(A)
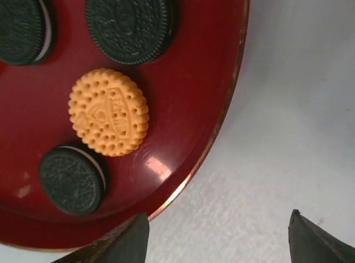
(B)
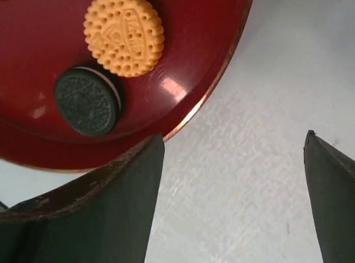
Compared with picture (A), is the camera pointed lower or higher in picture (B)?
Lower.
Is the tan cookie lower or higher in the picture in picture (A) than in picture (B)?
Lower.
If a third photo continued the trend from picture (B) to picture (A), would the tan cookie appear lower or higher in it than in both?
Lower.
